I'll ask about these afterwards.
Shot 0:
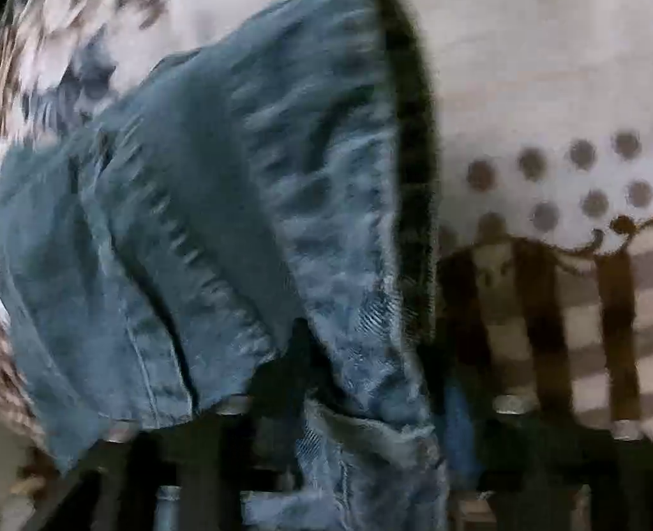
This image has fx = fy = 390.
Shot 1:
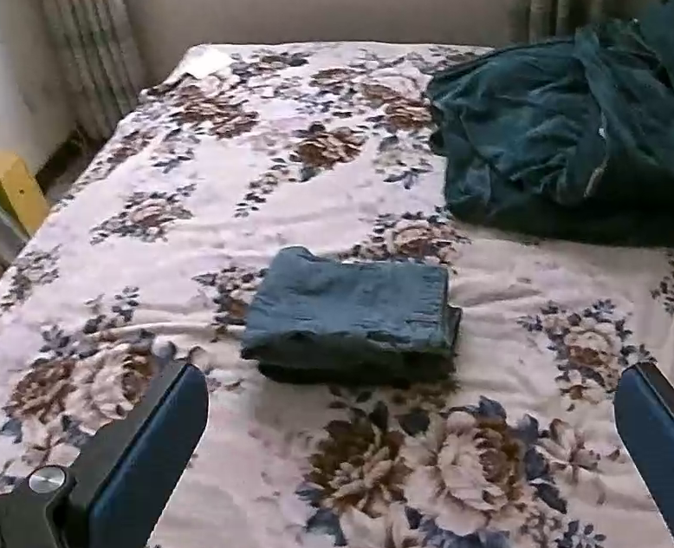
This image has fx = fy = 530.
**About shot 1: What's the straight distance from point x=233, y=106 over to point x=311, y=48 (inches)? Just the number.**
15.5

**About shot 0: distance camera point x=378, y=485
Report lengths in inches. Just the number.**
4.2

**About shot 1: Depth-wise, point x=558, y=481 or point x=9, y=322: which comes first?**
point x=558, y=481

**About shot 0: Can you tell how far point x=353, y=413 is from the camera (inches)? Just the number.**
4.2

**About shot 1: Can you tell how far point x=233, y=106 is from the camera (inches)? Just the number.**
55.3

